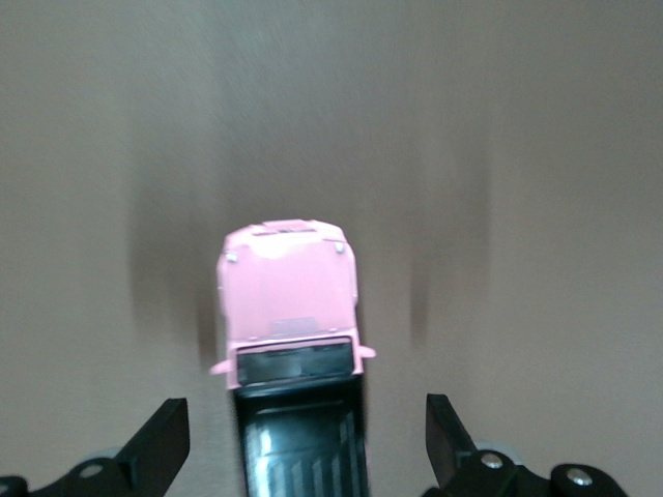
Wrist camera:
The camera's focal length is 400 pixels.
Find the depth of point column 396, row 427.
18.6 centimeters

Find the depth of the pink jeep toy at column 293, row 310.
13.6 centimeters

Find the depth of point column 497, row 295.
18.6 centimeters

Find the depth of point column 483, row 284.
18.5 centimeters

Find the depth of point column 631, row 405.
19.9 centimeters

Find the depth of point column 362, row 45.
17.0 centimeters

